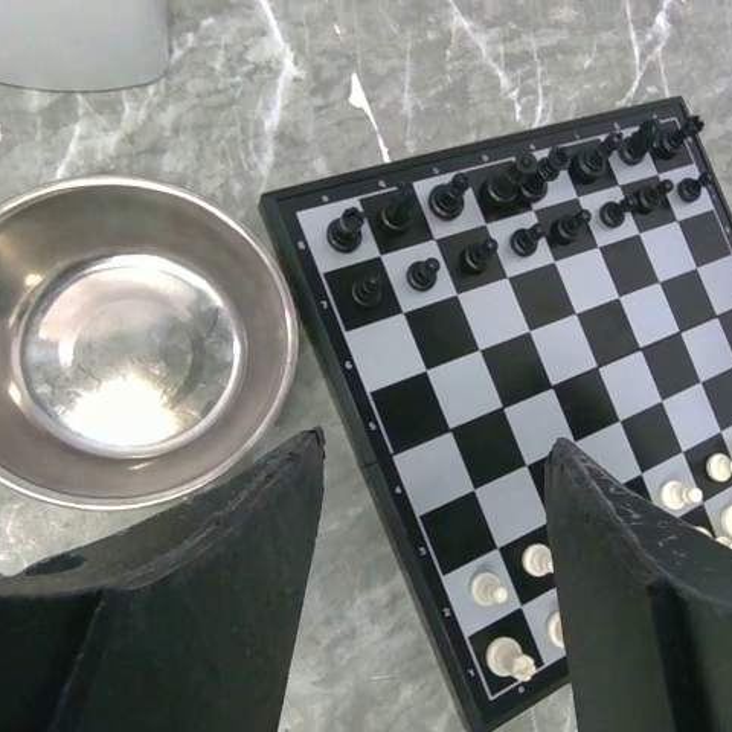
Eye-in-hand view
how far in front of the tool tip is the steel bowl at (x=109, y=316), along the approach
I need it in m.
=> 0.126m
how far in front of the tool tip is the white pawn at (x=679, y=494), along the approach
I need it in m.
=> 0.099m
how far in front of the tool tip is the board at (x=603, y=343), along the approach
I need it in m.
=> 0.167m
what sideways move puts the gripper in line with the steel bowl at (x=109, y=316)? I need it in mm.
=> 156mm to the left
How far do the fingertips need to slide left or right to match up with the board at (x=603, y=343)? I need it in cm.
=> 8.5cm to the right
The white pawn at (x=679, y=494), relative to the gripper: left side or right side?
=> right
